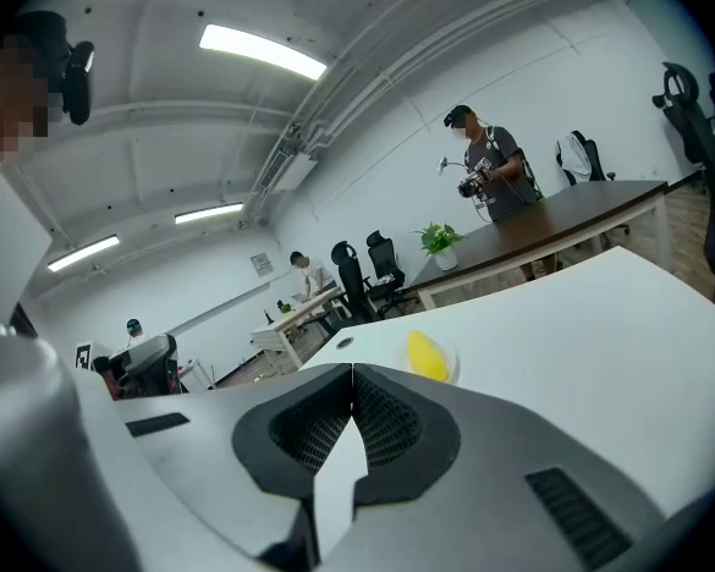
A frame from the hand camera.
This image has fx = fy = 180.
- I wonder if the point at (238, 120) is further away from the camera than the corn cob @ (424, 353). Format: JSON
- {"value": true}
